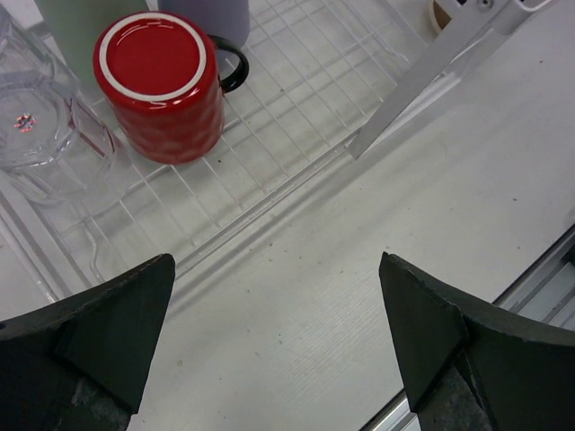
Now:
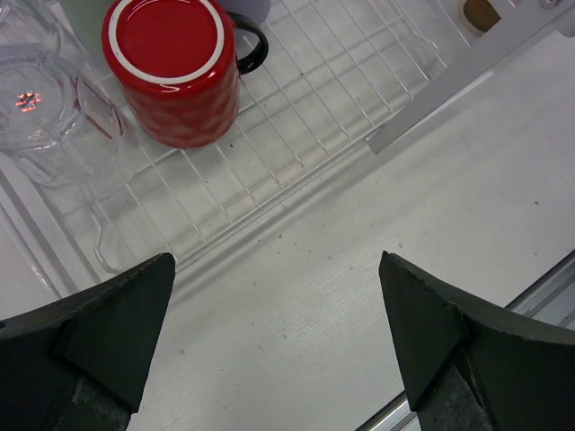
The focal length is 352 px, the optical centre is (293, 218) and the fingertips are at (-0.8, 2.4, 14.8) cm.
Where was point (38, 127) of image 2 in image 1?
[34, 146]
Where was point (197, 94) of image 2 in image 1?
[183, 110]
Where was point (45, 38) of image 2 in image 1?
[40, 67]
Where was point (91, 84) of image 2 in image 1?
[84, 106]
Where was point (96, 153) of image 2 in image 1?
[90, 171]
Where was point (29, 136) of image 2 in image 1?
[26, 154]
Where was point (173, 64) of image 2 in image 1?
[159, 82]
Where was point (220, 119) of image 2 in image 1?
[207, 134]
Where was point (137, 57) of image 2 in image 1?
[127, 78]
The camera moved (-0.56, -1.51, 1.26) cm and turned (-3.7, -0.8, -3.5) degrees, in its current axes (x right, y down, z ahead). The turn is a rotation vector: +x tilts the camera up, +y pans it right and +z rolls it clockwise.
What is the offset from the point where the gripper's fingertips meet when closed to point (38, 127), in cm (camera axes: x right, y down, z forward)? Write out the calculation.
Same point in image 1: (34, 146)
Lens distortion: small
Corrected for the turn = (34, 146) rotated by (3.7, 0.8, 3.5) degrees = (43, 107)
Disparity in y = 107 - 127 = -20 px
Pixels from centre = 107 - 218 = -111 px
Depth = (focal length * move down - pixels from centre * move ahead) / disparity = (352 * (-1.51) - (-111) * 1.26) / (-20) = (-531.52 - (-139.86)) / (-20) = -391.66 / (-20) = 19.6 cm
Right of the camera ≈ -14.4 cm
Down from the camera ≈ -5.1 cm
Offset = (right, down, depth) - fingertips = (-14.4, -5.1, 19.6) - (-0.8, 2.4, 14.8) = (-13.6, -7.5, 4.8) cm
Would closing now pinch that exact spot? no
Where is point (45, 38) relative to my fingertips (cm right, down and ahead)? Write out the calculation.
Same point in image 1: (40, 67)
Lens distortion: small, but the point shifts too little to triangulate reliably
Depth by eye ≈ 24.2 cm
Right of the camera ≈ -17.3 cm
Down from the camera ≈ -12.6 cm
Offset = (right, down, depth) - fingertips = (-17.3, -12.6, 24.2) - (-0.8, 2.4, 14.8) = (-16.5, -15.0, 9.4) cm
Would closing now pinch that exact spot? no
